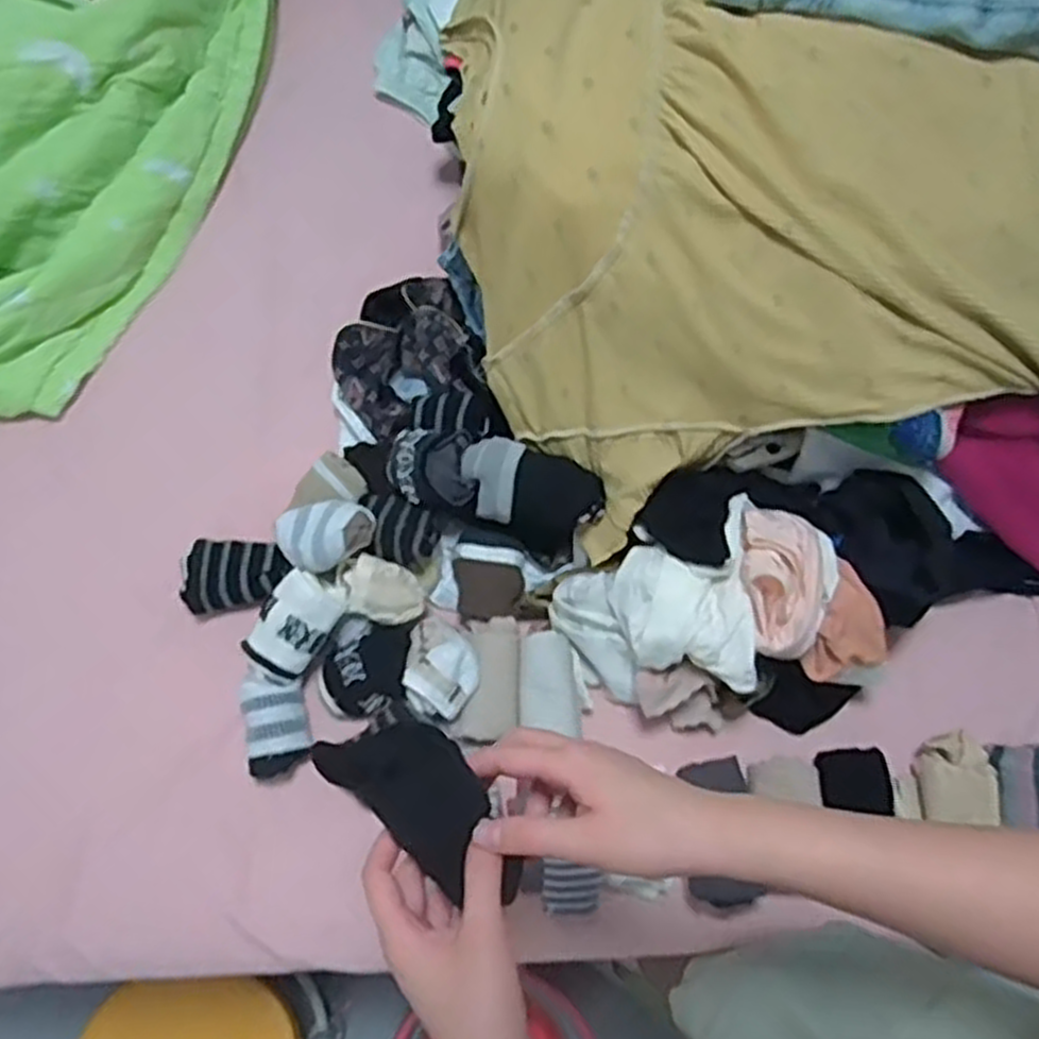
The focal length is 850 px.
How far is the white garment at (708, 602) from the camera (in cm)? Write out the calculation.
Edges: (585, 668), (832, 550)
Actual span ≈ 23.2 cm
Span in pixels = √((832 − 585)² + (668 − 550)²) = 274 px
Distance from the camera = focal length × actual span / span in pixels = 850 × 23.2 / 274 = 72.0 cm
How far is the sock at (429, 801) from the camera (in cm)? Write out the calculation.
Edges: (348, 739), (513, 900)
Actual span ≈ 11.5 cm
Span in pixels = √((513 − 348)² + (900 − 739)²) = 231 px
Distance from the camera = focal length × actual span / span in pixels = 850 × 11.5 / 231 = 42.3 cm
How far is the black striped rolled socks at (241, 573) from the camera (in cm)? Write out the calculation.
Edges: (181, 570), (290, 569)
Actual span ≈ 9.9 cm
Span in pixels = √((290 − 181)² + (570 − 569)²) = 109 px
Distance from the camera = focal length × actual span / span in pixels = 850 × 9.9 / 109 = 77.2 cm
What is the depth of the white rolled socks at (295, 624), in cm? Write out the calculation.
Edges: (326, 581), (269, 671)
Actual span ≈ 9.1 cm
Span in pixels = √((326 − 269)² + (671 − 581)²) = 107 px
Distance from the camera = focal length × actual span / span in pixels = 850 × 9.1 / 107 = 72.3 cm
